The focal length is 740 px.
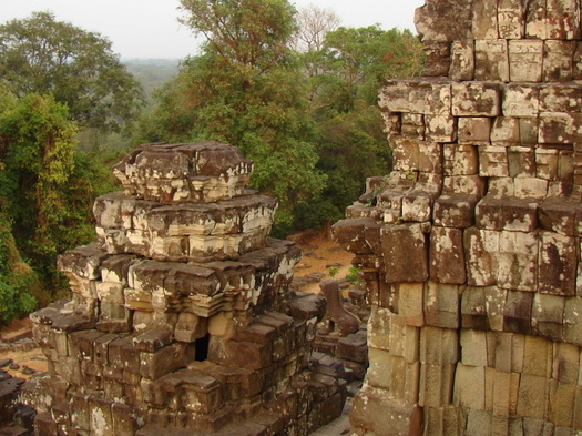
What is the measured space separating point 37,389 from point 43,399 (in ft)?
0.49

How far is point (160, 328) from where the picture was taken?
23.6 ft

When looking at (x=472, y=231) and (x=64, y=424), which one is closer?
(x=472, y=231)

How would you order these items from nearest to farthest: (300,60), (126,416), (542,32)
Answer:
(542,32) < (126,416) < (300,60)

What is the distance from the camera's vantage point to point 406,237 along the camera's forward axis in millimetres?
5232

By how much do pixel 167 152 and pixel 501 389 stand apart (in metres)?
3.94

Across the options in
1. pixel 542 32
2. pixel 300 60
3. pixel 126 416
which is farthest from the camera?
pixel 300 60

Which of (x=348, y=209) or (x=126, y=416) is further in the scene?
(x=126, y=416)

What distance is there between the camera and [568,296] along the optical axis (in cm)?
496

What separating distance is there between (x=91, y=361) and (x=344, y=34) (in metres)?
28.7

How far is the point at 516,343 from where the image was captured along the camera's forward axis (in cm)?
523

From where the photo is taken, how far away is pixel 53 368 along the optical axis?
7702mm

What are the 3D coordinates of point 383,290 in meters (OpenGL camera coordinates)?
(0.68, -0.53, -5.55)

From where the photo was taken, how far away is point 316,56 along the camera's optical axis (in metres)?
33.6

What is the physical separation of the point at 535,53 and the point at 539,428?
2.57 meters

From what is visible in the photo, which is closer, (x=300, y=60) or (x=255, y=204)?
(x=255, y=204)

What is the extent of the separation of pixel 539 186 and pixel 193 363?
3823mm

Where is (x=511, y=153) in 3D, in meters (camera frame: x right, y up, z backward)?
(1.51, 0.44, -5.12)

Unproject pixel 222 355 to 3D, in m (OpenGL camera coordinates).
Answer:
(-0.67, -1.34, -7.29)

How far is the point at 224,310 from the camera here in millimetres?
7266

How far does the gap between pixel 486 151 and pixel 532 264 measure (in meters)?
0.83

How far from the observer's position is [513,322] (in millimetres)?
5111

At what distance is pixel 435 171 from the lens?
5.31 metres
